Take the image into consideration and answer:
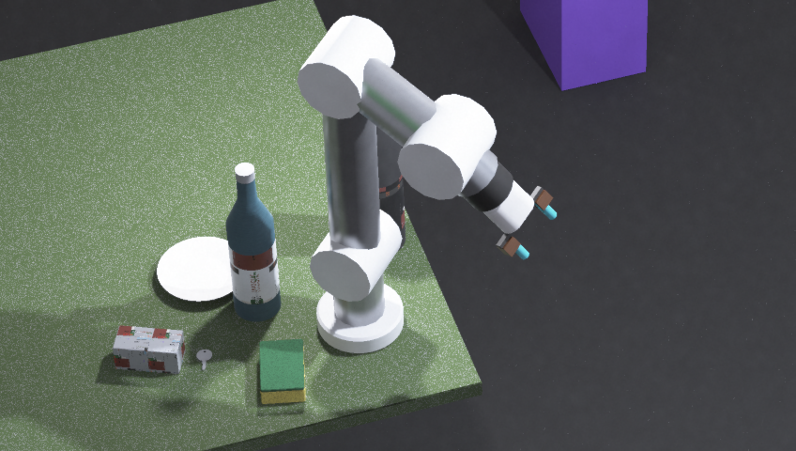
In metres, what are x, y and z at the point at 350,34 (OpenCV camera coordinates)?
(-0.070, -0.281, 4.478)

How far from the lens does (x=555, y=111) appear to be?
6.23 metres

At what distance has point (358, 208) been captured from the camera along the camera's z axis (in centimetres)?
465.2

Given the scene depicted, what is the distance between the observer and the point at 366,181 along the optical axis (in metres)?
4.62

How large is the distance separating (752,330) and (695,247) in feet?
0.80

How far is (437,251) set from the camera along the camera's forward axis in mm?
5954

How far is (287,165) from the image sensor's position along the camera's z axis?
5.16 m

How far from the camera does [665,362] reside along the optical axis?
5.72 m

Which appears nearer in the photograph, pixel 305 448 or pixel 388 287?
pixel 388 287

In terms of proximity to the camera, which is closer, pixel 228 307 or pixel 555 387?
pixel 228 307

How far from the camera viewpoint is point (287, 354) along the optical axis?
4.80m

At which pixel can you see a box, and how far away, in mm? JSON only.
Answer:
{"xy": [148, 349], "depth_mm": 4795}

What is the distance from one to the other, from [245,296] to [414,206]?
48.32 inches

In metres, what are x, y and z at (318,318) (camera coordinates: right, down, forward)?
(-0.127, 0.148, 4.854)

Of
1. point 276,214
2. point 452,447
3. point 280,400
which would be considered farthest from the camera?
point 452,447

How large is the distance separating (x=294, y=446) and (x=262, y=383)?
86.2cm

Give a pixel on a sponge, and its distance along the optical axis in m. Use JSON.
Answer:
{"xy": [282, 371], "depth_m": 4.771}

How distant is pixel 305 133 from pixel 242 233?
487 millimetres

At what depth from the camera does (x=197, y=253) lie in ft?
16.42
